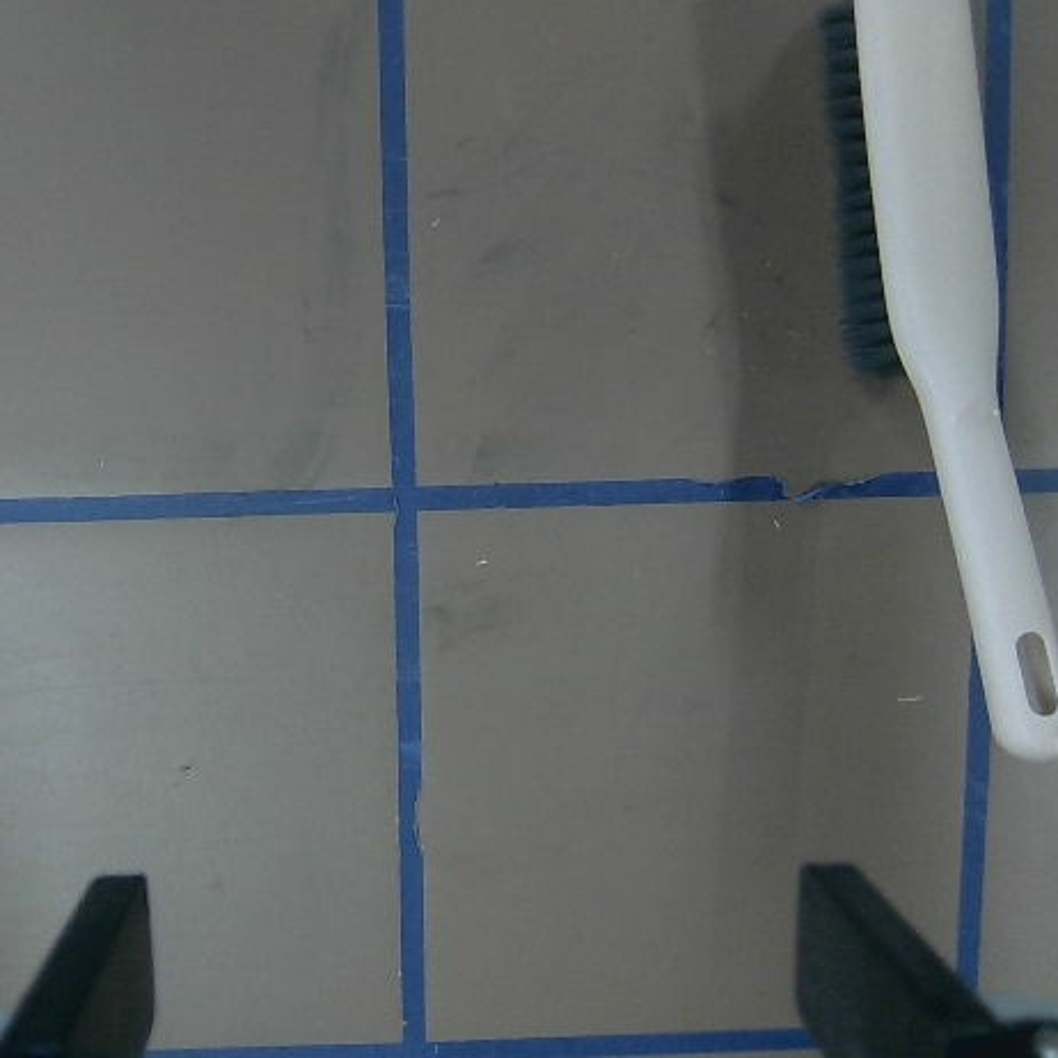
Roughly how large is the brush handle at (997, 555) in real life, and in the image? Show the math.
Actual size ~ 12.2 cm
Edges: (965, 406), (1041, 760)
Size in pixels = sqrt((1041 - 965)**2 + (760 - 406)**2) = 362 px
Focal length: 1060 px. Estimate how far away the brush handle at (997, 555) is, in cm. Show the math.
Depth = focal length * actual size / size in pixels = 1060 * 12.2 / 362 = 35.7 cm
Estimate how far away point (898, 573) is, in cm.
43.4
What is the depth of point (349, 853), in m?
0.444
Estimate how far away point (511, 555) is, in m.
0.431
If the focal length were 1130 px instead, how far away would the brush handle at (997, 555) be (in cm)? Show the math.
Depth = focal length * actual size / size in pixels = 1130 * 12.2 / 362 = 38.1 cm
